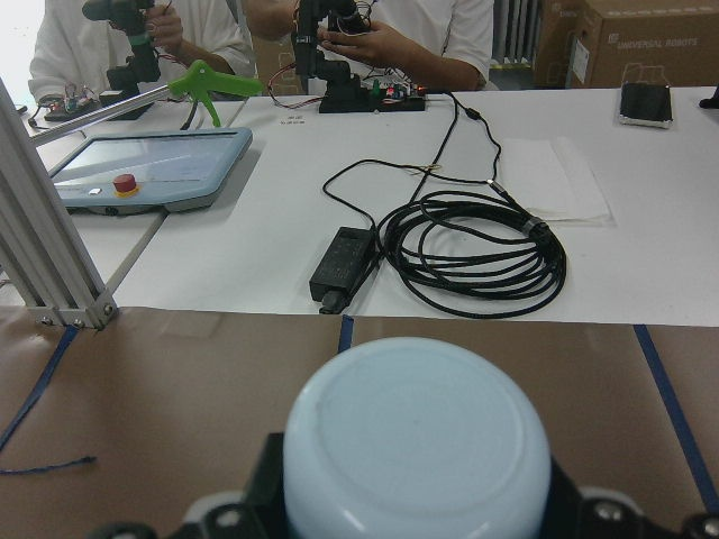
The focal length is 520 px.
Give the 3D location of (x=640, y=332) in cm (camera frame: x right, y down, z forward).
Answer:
(22.2, 5.1, 41.5)

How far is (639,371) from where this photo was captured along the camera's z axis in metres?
0.389

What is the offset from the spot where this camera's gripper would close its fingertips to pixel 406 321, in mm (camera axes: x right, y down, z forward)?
(26, -14, 281)

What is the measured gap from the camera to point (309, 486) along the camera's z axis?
4.09 inches

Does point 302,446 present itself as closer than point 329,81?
Yes

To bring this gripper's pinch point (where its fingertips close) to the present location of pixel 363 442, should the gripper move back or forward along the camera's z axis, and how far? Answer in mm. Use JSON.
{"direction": "back", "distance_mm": 51}

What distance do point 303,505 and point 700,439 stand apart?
0.341 meters

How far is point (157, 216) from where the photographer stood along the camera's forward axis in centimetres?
73.6

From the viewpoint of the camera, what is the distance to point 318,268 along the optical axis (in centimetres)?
57.7

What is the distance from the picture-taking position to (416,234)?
0.650 m

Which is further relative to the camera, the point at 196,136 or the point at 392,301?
the point at 196,136

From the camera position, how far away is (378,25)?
1103 mm

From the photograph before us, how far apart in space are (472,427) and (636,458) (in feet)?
0.940

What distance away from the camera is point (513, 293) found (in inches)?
22.05

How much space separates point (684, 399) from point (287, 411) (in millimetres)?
284

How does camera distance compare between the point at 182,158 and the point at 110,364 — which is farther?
the point at 182,158

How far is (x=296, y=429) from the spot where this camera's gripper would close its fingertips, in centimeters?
5.7

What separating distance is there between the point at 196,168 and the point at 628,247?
0.590 m

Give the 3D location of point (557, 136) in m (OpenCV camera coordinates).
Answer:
(0.312, -0.212, 0.832)

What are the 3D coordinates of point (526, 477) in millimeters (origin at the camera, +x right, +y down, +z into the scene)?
(33, 42, 105)

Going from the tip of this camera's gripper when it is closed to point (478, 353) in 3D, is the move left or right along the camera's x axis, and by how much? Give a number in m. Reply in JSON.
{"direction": "right", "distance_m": 0.080}

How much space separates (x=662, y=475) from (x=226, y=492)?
0.910ft

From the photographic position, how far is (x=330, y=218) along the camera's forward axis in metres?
0.705

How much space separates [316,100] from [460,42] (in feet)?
1.515

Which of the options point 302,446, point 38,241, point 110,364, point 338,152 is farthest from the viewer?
point 338,152

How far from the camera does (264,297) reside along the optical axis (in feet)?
1.946

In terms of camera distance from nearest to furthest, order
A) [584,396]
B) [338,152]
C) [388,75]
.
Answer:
[584,396]
[338,152]
[388,75]
